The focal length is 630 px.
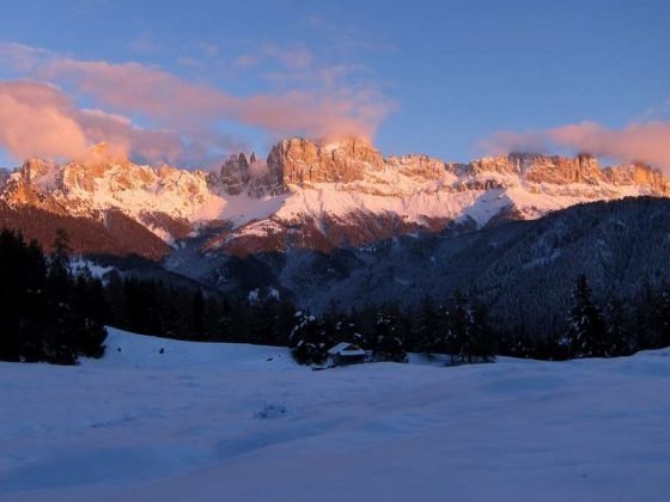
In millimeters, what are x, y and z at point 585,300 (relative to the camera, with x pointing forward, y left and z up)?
(61772, -23883, -4742)

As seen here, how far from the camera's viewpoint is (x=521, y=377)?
55.2 feet

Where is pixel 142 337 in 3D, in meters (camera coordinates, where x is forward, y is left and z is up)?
(61.92, 19.03, -8.60)

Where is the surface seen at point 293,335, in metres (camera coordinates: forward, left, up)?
(63.09, 4.13, -8.42)

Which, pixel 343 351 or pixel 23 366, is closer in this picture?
pixel 23 366

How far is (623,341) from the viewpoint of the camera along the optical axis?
64200 millimetres

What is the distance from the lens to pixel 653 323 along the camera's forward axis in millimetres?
64993

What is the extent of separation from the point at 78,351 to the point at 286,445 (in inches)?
1834

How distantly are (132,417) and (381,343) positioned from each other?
2395 inches

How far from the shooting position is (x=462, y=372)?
22.4m

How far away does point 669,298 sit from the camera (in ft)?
211

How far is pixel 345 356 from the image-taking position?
66954 mm

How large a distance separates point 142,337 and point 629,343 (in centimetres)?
5360

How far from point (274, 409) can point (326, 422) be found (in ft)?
8.60

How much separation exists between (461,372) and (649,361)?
6065 millimetres

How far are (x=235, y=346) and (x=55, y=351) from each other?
18731 mm

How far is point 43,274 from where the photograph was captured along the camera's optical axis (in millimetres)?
49377

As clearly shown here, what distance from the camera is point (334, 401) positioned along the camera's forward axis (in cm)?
1823

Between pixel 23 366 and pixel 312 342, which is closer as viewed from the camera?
pixel 23 366

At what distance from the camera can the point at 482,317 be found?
80.8 m
